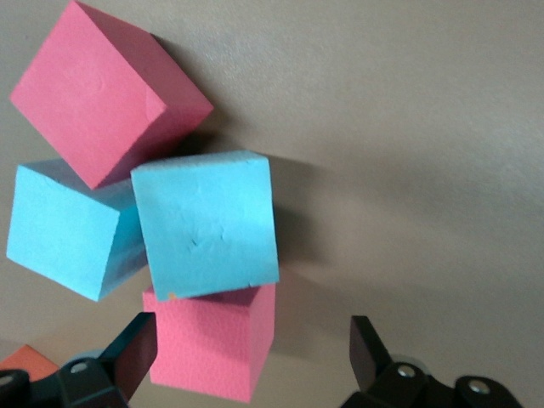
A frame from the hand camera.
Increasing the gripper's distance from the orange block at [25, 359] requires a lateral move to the right.
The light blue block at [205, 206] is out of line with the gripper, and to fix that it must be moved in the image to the right.
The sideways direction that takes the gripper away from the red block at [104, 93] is right.
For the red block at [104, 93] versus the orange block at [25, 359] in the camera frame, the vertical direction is up.
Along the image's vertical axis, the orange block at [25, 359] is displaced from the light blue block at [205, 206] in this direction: down.
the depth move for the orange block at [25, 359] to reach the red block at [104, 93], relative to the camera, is closer
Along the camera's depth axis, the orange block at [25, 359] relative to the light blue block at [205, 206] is farther.
